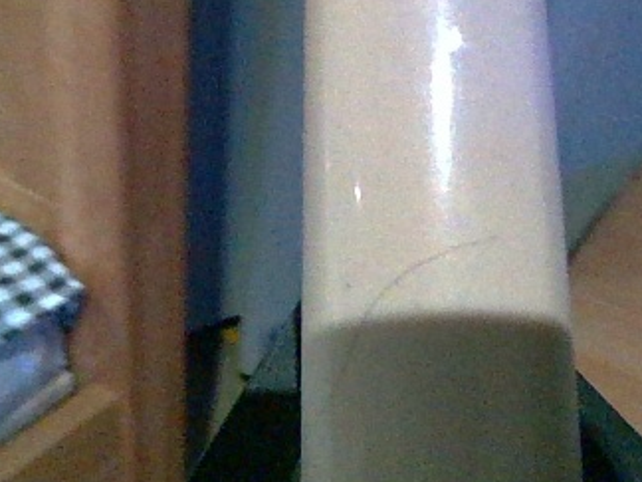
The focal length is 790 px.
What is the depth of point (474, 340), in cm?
6.7
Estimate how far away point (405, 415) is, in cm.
6.6
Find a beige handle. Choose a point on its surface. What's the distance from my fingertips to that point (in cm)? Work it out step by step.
Where the fingertips would meet: at (394, 310), depth ≈ 10.0 cm
Beige handle: at (432, 44), depth ≈ 7.5 cm
Ahead = object depth - fingertip depth = 7.5 - 10.0 = -2.5 cm
Right of the fingertips ≈ 0.2 cm
Down from the fingertips ≈ -3.1 cm
Total distance = √(ahead² + right² + down²) = √((-2.5)² + 0.2² + (-3.1)²) = 4.0 cm
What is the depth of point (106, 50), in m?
0.44
